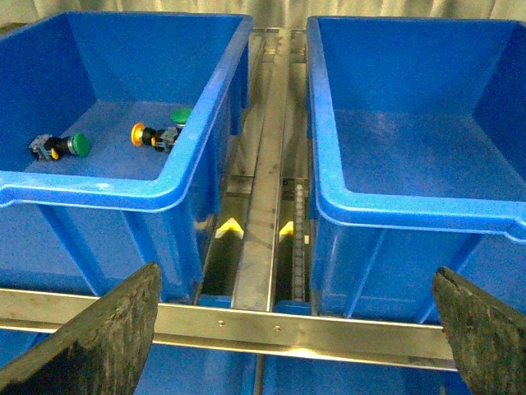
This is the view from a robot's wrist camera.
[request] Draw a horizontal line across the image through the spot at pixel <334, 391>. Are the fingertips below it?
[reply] no
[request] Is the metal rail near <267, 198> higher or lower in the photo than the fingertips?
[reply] higher
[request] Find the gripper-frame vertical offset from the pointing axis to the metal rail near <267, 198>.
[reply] 0.13 m down
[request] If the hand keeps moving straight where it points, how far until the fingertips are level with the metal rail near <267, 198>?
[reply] 0.28 m
